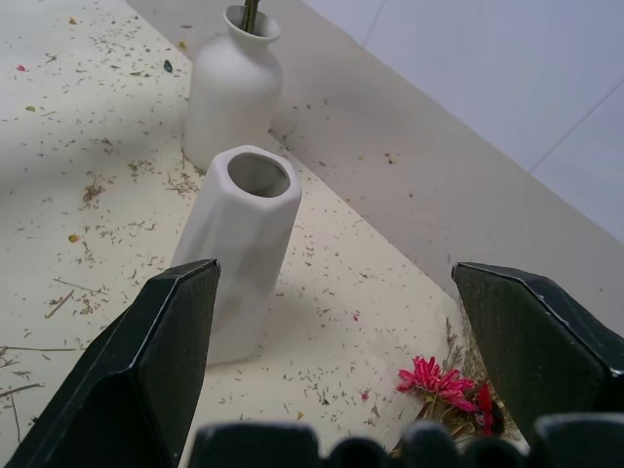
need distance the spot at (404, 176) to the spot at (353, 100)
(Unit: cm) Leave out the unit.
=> 16.5
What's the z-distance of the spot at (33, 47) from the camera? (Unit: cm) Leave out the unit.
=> 39.3
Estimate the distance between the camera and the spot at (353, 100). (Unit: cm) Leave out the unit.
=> 58.4
